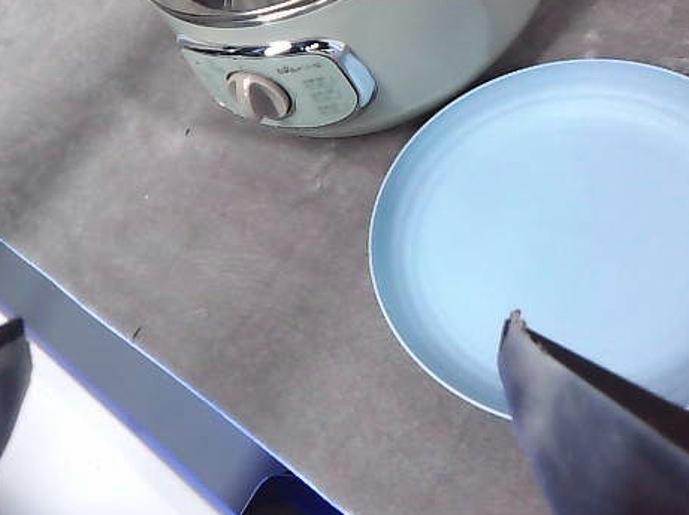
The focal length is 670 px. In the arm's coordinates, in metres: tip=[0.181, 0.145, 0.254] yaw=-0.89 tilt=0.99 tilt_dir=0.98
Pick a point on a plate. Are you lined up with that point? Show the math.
Plate: pixel (562, 194)
Where the gripper would land if lowered vertically: (473, 508)
Error right in the picture ≈ 0.074 m
Error up in the picture ≈ 0.151 m
Picture right, in the arm's axes = (cos(yaw), sin(yaw)) = (cos(-0.89), sin(-0.89)) = (0.629, -0.777)
Picture up, in the arm's axes = (-sin(yaw), cos(yaw)) = (0.777, 0.629)
Move = error right × picture right + error up × picture up = 0.074 × (0.629, -0.777) + 0.151 × (0.777, 0.629) = (0.164, 0.037) m
New position = tip + move = (0.181, 0.145) + (0.164, 0.037) = (0.345, 0.182) m
Length of the move = √(0.164² + 0.037²) = 0.168 m
Lined up (within 0.02 m)? 0.168 ≥ 0.02, so no
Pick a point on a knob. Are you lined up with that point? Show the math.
Knob: pixel (263, 100)
Where the gripper would land if lowered vertically: (473, 508)
Error right in the picture ≈ -0.071 m
Error up in the picture ≈ 0.207 m
Picture right, in the arm's axes = (cos(yaw), sin(yaw)) = (cos(-0.89), sin(-0.89)) = (0.629, -0.777)
Picture up, in the arm's axes = (-sin(yaw), cos(yaw)) = (0.777, 0.629)
Move = error right × picture right + error up × picture up = -0.071 × (0.629, -0.777) + 0.207 × (0.777, 0.629) = (0.116, 0.185) m
New position = tip + move = (0.181, 0.145) + (0.116, 0.185) = (0.297, 0.330) m
Length of the move = √(0.116² + 0.185²) = 0.218 m
Lined up (within 0.02 m)? 0.218 ≥ 0.02, so no
